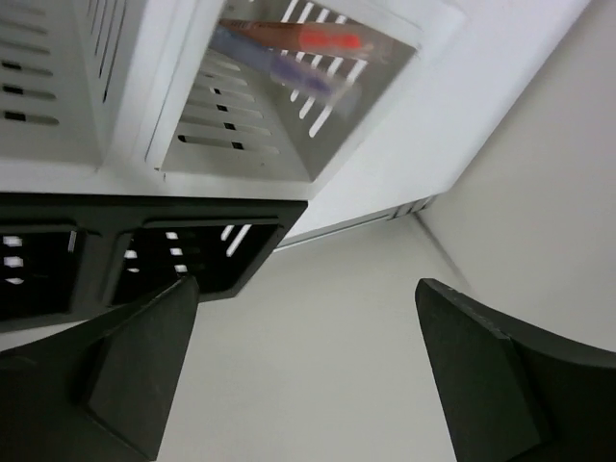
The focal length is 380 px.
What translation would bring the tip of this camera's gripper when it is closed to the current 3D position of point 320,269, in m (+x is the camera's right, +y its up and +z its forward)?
(0.025, -0.046, 0.475)

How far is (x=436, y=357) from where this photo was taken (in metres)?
0.124

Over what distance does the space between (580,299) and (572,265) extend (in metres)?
0.043

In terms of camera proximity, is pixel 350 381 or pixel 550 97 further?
pixel 350 381

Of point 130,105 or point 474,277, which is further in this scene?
point 474,277

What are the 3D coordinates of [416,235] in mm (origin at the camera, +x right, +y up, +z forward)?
(201, -11, 682)

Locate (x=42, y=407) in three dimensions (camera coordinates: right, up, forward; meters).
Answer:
(-0.045, -0.031, 0.065)

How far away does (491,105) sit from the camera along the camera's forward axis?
1.423ft

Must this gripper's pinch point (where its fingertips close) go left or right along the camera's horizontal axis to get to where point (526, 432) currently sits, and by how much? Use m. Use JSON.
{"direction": "right", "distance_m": 0.043}

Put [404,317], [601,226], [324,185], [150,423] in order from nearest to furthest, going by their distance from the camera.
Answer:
[150,423]
[324,185]
[601,226]
[404,317]

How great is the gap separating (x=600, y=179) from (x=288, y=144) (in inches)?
14.81

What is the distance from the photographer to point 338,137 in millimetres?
171

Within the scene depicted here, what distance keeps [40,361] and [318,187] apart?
0.467ft

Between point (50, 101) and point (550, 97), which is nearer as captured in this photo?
point (50, 101)

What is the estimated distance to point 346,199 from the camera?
492mm

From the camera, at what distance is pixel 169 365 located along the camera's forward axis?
0.122 metres

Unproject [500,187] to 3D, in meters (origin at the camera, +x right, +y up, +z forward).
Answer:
(0.267, 0.057, 0.512)

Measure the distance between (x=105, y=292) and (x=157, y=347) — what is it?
98 millimetres

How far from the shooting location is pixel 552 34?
0.369 metres

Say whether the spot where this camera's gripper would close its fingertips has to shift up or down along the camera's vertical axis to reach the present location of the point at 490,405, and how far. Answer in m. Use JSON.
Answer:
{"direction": "down", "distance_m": 0.020}

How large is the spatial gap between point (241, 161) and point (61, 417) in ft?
0.386

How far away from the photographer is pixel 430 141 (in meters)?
0.450

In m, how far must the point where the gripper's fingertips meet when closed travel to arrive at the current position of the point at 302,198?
0.059

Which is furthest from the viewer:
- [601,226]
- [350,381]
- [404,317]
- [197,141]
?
[404,317]

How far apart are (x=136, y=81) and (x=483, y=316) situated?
113 mm

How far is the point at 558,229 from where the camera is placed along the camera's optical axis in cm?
45.0

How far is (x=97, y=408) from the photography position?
0.081 m
